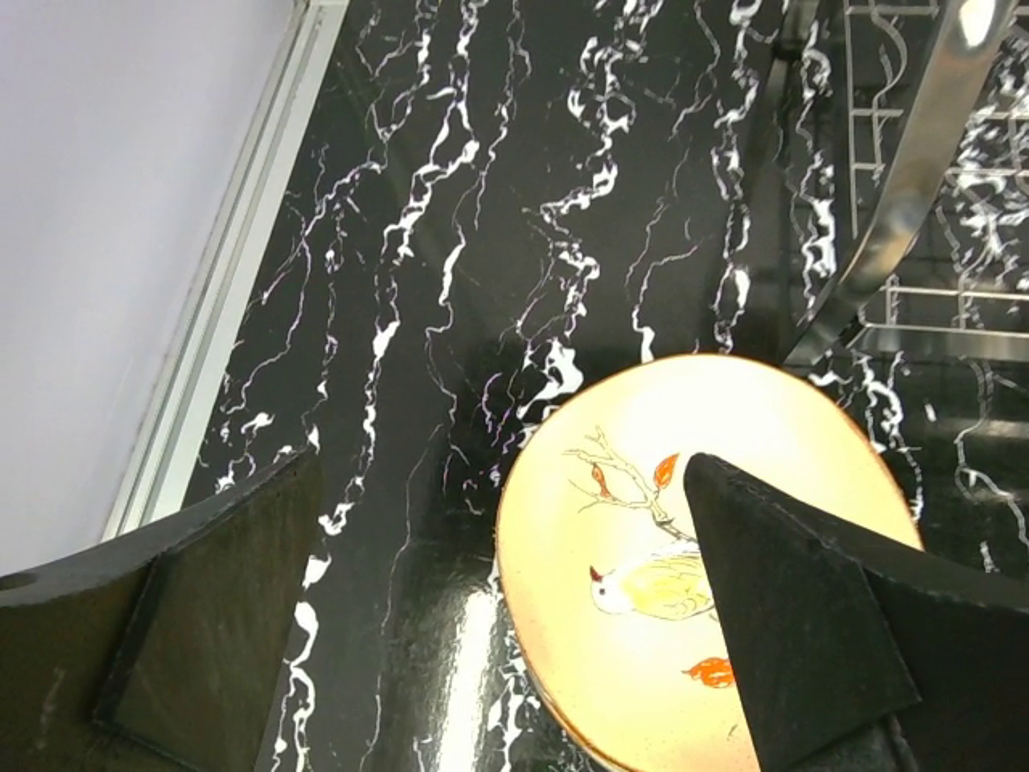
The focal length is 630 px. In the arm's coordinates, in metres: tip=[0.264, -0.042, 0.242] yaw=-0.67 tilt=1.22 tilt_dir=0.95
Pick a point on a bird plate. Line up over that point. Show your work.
Bird plate: at (598, 550)
Spot straight below the gripper: (558, 554)
Gap right in the image ~ 0.021 m
Gap up in the image ~ 0.003 m
Image right, in the arm's axes = (cos(yaw), sin(yaw)) = (cos(-0.67), sin(-0.67)) = (0.784, -0.621)
Image up, in the arm's axes = (-sin(yaw), cos(yaw)) = (0.621, 0.784)
Move = gap right * image right + gap up * image up = 0.021 * (0.784, -0.621) + 0.003 * (0.621, 0.784) = (0.018, -0.011) m
Target = tip + move = (0.264, -0.042) + (0.018, -0.011) = (0.282, -0.053) m
Distance to move = sqrt(0.018**2 + (-0.011)**2) = 0.021 m
Lined up to begin with (within 0.02 m)? 0.021 >= 0.02, so no
